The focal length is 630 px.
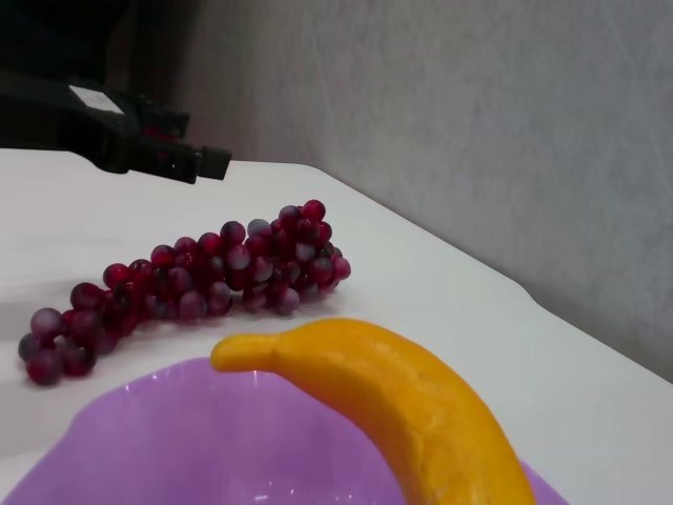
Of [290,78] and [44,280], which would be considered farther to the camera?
[290,78]

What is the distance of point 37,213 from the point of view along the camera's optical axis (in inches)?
22.56

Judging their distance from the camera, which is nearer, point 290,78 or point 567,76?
point 567,76

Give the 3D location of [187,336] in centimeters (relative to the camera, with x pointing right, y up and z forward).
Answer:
(-10.7, -5.6, 43.9)

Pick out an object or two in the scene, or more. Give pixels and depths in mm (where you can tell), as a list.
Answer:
- plate (158, 443): 297 mm
- banana (410, 404)

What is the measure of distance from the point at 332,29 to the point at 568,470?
698 mm

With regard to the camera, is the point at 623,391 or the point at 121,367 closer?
the point at 121,367

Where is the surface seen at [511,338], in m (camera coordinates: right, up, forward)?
(0.148, -0.074, 0.564)

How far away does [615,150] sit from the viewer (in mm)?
603

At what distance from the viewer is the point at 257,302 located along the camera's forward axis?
0.485 meters

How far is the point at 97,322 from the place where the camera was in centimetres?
38.1

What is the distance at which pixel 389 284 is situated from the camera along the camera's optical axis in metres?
0.610

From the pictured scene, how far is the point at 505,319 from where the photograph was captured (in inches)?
23.62

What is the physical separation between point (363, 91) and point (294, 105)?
0.184 m

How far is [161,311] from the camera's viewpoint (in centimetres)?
43.9

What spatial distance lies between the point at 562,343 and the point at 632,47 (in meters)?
0.277

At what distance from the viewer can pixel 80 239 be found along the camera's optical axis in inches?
21.36

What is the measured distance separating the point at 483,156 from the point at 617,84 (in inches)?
6.18
